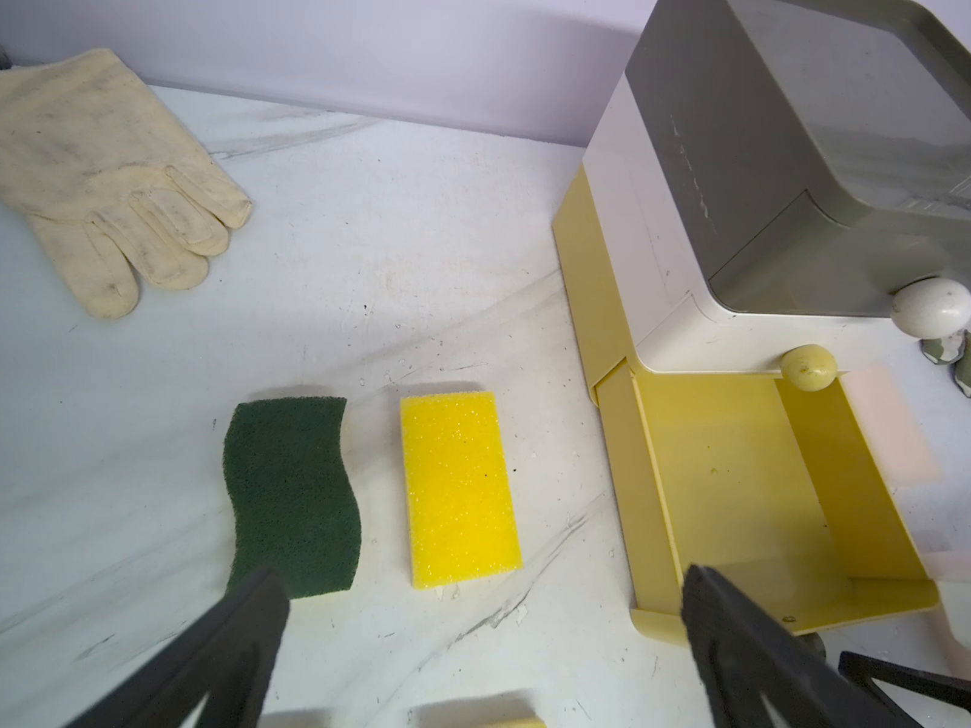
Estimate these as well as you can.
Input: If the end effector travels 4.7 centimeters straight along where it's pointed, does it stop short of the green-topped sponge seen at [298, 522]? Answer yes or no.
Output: yes
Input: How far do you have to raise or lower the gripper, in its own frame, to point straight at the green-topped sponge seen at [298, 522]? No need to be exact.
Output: 10 centimeters down
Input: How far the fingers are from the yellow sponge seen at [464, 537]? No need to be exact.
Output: 17 centimeters
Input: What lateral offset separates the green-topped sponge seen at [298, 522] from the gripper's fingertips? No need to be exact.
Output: 11 centimeters left
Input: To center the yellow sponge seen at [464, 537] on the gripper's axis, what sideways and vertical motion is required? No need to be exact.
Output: 2 centimeters left; 12 centimeters down
